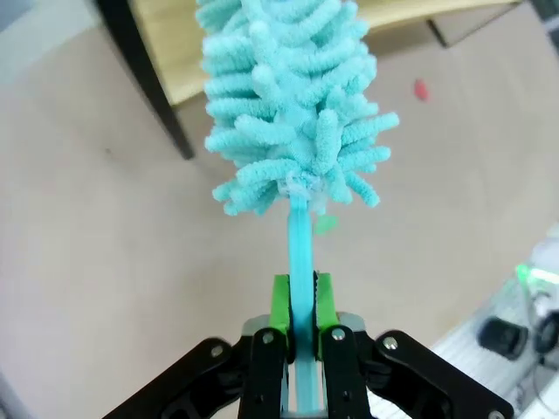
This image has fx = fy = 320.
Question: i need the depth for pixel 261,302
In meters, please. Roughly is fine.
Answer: approx. 0.34 m

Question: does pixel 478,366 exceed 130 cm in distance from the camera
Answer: no

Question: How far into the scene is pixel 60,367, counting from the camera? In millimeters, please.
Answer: approx. 295 mm

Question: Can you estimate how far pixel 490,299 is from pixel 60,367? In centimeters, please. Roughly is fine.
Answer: approx. 81 cm

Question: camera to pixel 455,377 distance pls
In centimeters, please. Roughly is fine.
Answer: approx. 7 cm

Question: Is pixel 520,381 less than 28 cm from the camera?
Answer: no

